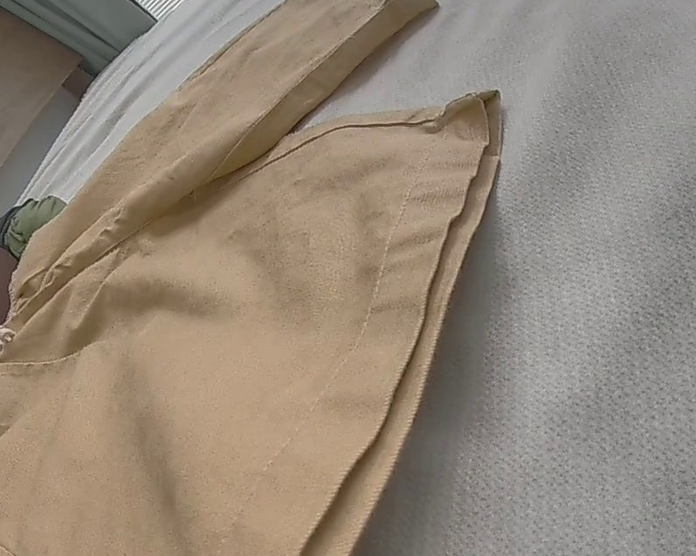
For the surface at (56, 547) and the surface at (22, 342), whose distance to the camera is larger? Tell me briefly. The surface at (22, 342) is further.
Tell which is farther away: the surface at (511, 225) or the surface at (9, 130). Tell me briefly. Looks like the surface at (9, 130).
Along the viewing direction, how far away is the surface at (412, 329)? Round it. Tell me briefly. Looks like 12 centimetres.
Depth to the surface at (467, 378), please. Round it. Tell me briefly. Looks like 13 centimetres.
